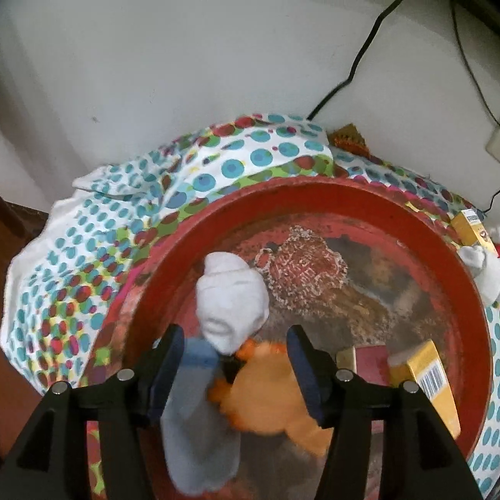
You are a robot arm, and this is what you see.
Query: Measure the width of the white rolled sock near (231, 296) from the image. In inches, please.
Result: About 1.8 inches
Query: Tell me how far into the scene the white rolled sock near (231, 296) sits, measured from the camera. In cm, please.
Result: About 14.2 centimetres
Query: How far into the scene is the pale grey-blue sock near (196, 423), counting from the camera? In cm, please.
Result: About 10.5 centimetres
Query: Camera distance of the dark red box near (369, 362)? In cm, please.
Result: About 12.8 centimetres
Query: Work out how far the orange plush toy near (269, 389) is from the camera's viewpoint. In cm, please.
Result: About 11.3 centimetres
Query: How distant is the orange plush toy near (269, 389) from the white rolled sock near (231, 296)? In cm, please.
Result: About 5.9 centimetres
